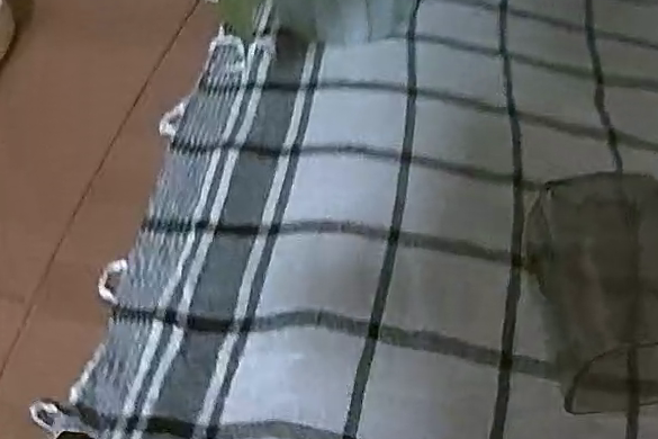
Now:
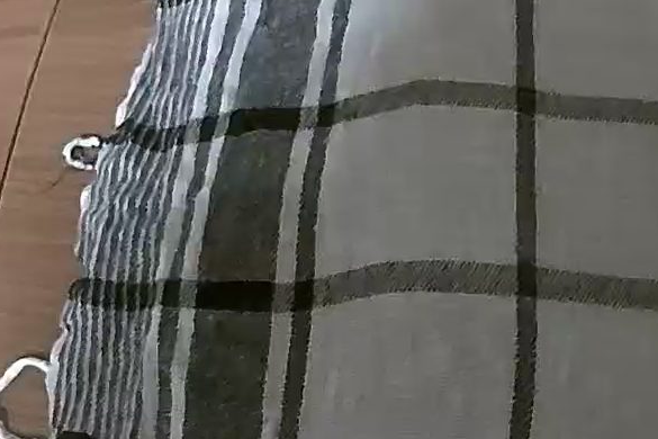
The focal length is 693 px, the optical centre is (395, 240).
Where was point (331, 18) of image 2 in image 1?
[227, 361]
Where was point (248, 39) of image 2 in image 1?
[169, 364]
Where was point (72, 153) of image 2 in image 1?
[37, 412]
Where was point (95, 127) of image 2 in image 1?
[56, 395]
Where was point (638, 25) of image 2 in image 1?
[444, 395]
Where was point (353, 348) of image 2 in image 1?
out of view
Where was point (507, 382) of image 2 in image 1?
out of view
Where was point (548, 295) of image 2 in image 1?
out of view
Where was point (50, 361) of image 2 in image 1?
out of view
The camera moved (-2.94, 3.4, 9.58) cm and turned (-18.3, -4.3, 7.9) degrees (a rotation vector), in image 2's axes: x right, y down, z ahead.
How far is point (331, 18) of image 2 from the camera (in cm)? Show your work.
Match in image 1: (227, 361)
Lens distortion: too large to triangulate
Estimated depth ≈ 20.8 cm
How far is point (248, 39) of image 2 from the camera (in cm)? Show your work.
Match in image 1: (169, 364)
Lens distortion: too large to triangulate
Estimated depth ≈ 20.9 cm
